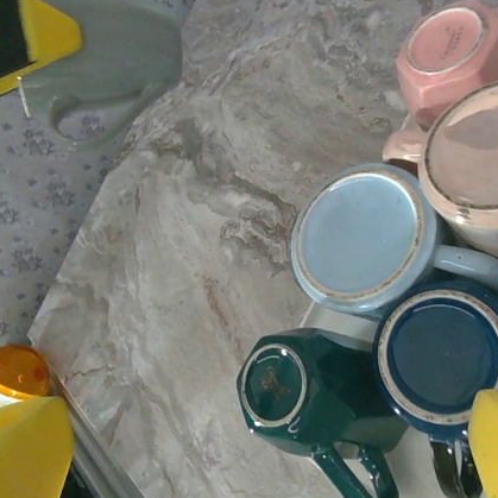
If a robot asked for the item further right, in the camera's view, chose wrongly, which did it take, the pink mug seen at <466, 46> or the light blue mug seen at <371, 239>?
the light blue mug
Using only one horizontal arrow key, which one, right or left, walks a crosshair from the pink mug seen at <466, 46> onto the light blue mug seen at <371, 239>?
left
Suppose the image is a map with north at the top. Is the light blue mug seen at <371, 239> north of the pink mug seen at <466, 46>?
no
